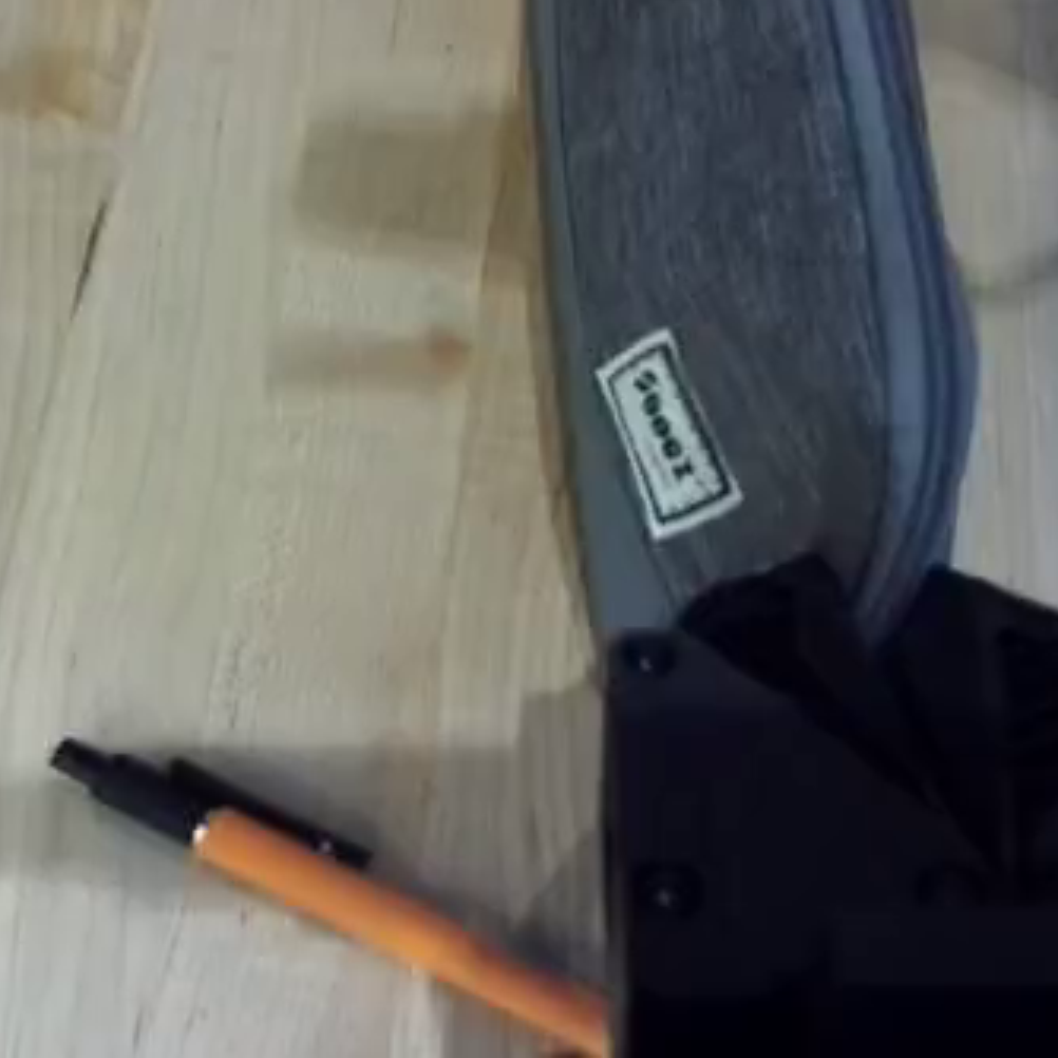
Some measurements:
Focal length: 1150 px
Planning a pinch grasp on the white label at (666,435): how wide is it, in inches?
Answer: about 0.7 in
